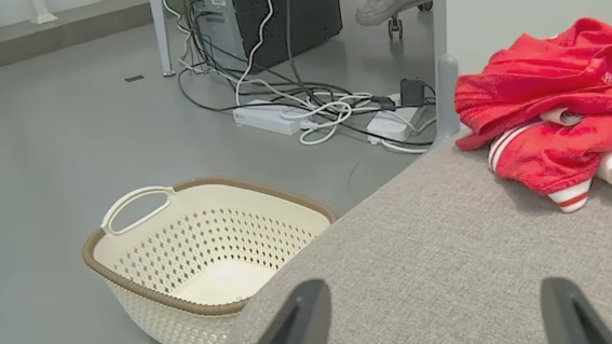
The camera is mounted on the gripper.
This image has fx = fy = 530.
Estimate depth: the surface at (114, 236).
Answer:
The surface at (114, 236) sits about 2.6 ft away.
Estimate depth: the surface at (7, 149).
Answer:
The surface at (7, 149) sits about 4.8 ft away.
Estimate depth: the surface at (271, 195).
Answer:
The surface at (271, 195) sits about 2.6 ft away.
